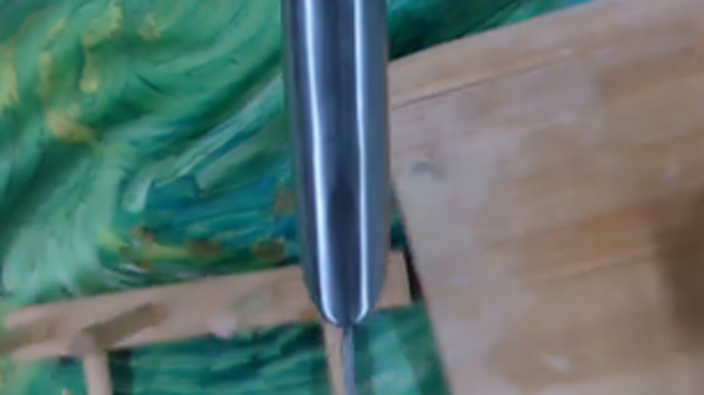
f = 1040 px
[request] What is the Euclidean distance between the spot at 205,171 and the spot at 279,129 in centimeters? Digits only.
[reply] 3.3
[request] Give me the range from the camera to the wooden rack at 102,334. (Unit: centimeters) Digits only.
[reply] 39.9
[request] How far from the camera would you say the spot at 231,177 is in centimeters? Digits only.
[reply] 41.0
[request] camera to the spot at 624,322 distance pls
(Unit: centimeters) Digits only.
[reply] 39.3
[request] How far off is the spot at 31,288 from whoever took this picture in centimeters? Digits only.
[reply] 42.1
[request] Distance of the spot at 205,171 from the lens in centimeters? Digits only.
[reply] 41.0
